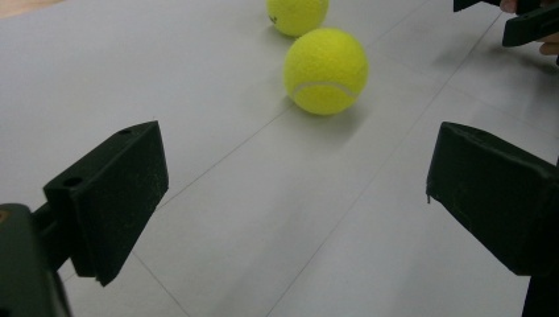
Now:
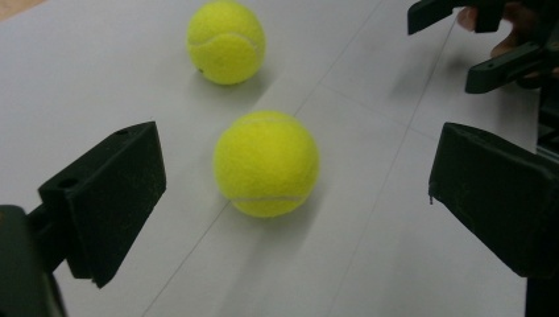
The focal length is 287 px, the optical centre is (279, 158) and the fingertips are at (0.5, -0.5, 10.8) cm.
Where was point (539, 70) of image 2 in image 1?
out of view
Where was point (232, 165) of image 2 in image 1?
[302, 56]
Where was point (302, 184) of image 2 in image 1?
[354, 77]
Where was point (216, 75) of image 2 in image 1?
[287, 23]
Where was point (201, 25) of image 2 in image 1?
out of view
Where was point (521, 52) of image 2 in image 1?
[554, 4]
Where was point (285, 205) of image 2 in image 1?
[337, 95]
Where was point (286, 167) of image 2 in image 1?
[345, 58]
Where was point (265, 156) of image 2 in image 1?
[328, 47]
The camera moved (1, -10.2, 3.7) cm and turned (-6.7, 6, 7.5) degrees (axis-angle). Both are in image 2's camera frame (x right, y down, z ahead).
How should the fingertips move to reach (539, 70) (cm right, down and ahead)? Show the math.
Same point in image 1: out of view, so can't triangulate
Estimated depth ≈ 19.1 cm
Right of the camera ≈ 17.5 cm
Down from the camera ≈ -5.9 cm
Offset = (right, down, depth) − fingertips = (17.5, -5.9, 19.1) − (0.5, -0.5, 10.8) = (17.0, -5.4, 8.3) cm
If I closed now, would that point be between the fingertips? no
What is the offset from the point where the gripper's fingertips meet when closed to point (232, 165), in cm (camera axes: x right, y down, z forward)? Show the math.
Same point in image 1: (302, 56)
Lens distortion: small
Corrected for the turn = (302, 56) rotated by (6.7, -6, -7.5) degrees = (256, 16)
Parallax in y = 16 − 165 = -149 px
Pixels from centre = 16 − 158 = -142 px
Depth = (focal length × move down − pixels from centre × move ahead) ÷ parallax = (287 × (-10.2) − (-142) × 3.7) ÷ (-149) = (-2927.4 − (-525.4)) ÷ (-149) = -2402 ÷ (-149) = 16.1 cm
Right of the camera = (x − centre x) × depth ÷ focal length = (232 − 279) × 16.1 ÷ 287 = -2.6 cm
Down from the camera = (y − centre y) × depth ÷ focal length = (165 − 158) × 16.1 ÷ 287 = 0.4 cm
Offset = (right, down, depth) − fingertips = (-2.6, 0.4, 16.1) − (0.5, -0.5, 10.8) = (-3.1, 0.9, 5.3) cm
If I closed now, would that point be between the fingertips? no
